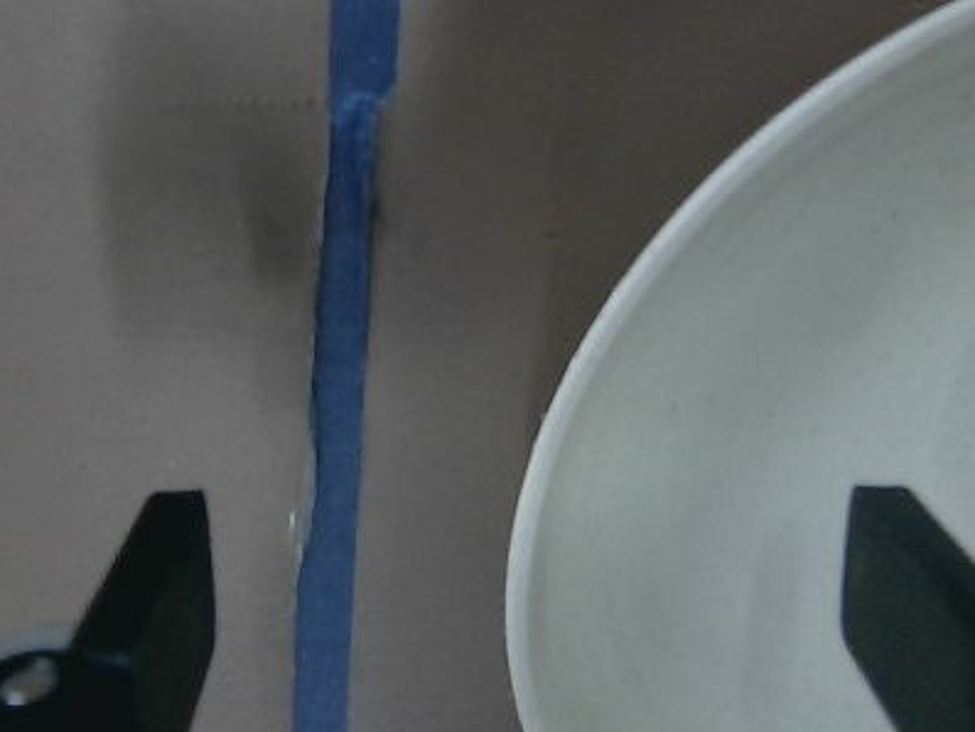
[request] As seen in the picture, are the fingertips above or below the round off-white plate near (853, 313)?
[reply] below
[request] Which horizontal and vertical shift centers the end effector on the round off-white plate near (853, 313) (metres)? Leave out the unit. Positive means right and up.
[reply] (0.054, 0.022)
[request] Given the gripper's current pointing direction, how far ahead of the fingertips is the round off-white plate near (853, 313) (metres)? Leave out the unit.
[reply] 0.035
